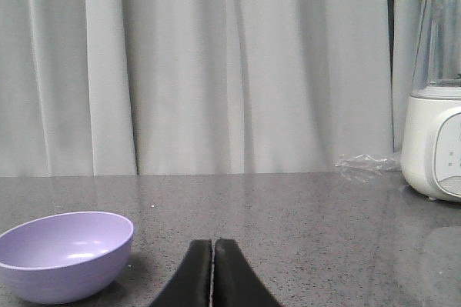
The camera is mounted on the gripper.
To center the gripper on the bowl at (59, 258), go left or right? left
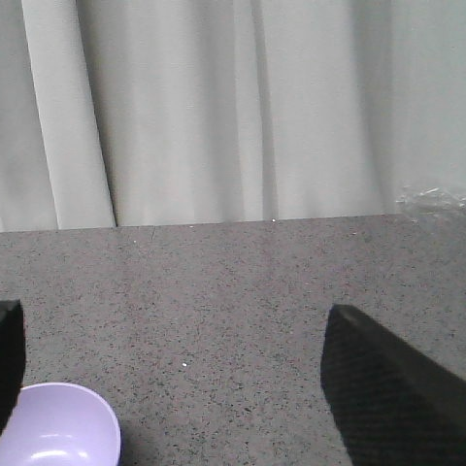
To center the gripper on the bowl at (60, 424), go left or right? left
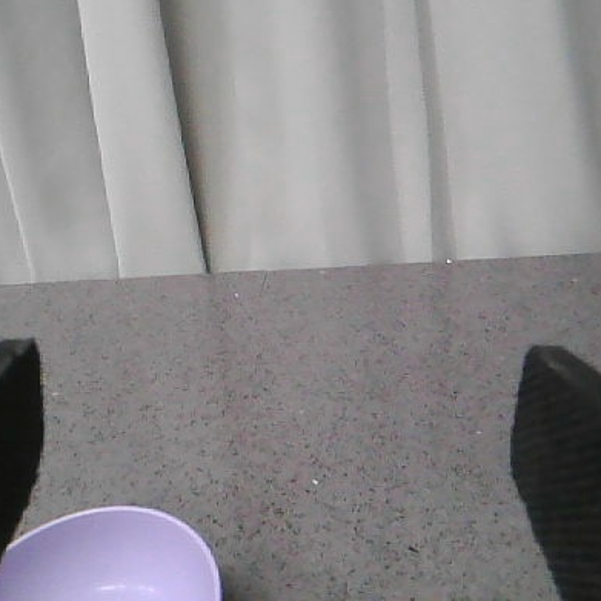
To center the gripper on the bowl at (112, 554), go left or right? left
